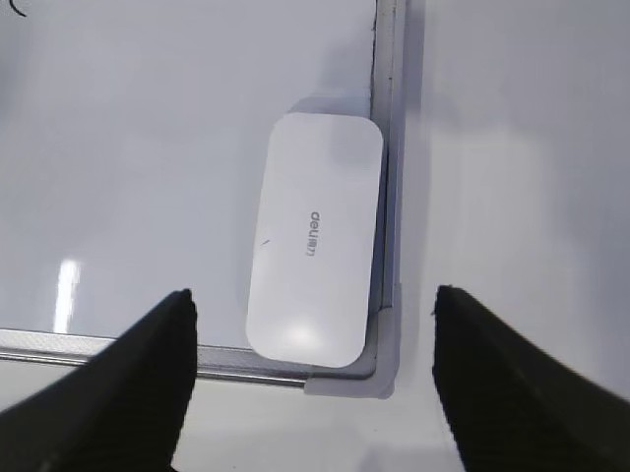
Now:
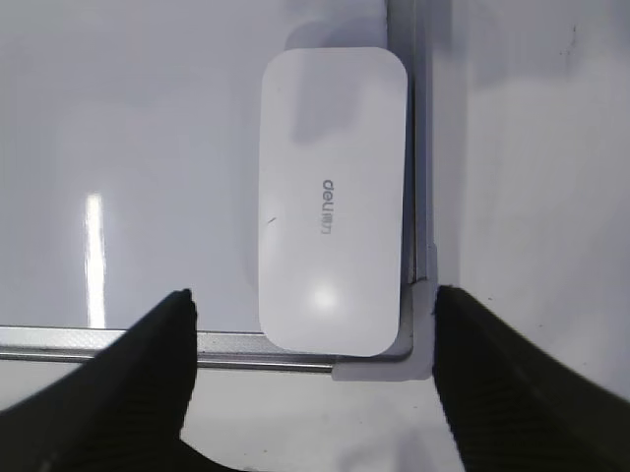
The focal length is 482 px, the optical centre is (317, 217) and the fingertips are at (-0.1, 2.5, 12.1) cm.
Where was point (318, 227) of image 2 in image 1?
[304, 250]
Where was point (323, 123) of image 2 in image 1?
[314, 168]
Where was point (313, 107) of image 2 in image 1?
[308, 156]
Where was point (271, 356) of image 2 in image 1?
[250, 370]
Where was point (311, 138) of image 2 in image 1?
[304, 178]
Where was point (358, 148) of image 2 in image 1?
[341, 189]
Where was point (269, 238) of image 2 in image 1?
[262, 258]
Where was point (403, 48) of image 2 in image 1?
[381, 121]
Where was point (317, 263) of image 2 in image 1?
[300, 280]
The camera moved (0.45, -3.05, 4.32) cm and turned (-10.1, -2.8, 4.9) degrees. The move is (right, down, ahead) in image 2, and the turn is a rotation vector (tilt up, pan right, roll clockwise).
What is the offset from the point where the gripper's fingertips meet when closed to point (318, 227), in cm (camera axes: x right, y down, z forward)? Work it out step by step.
In image 1: (304, 250)
Lens distortion: small
With the camera's turn undone = (304, 250) rotated by (10.1, 2.8, -4.9) degrees = (327, 165)
Disparity in y = 165 - 227 = -62 px
Pixels from centre = 165 - 217 = -52 px
Depth = (focal length * move down - pixels from centre * move ahead) / disparity = (482 * (-3.05) - (-52) * 4.32) / (-62) = (-1470.1 - (-224.64)) / (-62) = -1245.46 / (-62) = 20.1 cm
Right of the camera = (x - centre x) * depth / focal length = (318 - 317) * 20.1 / 482 = 0.0 cm
Down from the camera = (y - centre y) * depth / focal length = (227 - 217) * 20.1 / 482 = 0.4 cm
Offset = (right, down, depth) - fingertips = (0.0, 0.4, 20.1) - (-0.1, 2.5, 12.1) = (0.1, -2.1, 8.0) cm
Would the fingertips close on that exact spot? no
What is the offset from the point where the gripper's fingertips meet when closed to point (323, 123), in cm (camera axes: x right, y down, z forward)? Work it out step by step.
In image 1: (314, 168)
Lens distortion: small
With the camera's turn undone = (314, 168) rotated by (10.1, 2.8, -4.9) degrees = (330, 79)
Disparity in y = 79 - 123 = -44 px
Pixels from centre = 79 - 217 = -138 px
Depth = (focal length * move down - pixels from centre * move ahead) / disparity = (482 * (-3.05) - (-138) * 4.32) / (-44) = (-1470.1 - (-596.16)) / (-44) = -873.94 / (-44) = 19.9 cm
Right of the camera = (x - centre x) * depth / focal length = (323 - 317) * 19.9 / 482 = 0.2 cm
Down from the camera = (y - centre y) * depth / focal length = (123 - 217) * 19.9 / 482 = -3.9 cm
Offset = (right, down, depth) - fingertips = (0.2, -3.9, 19.9) - (-0.1, 2.5, 12.1) = (0.3, -6.4, 7.8) cm
Would the fingertips close on that exact spot? no
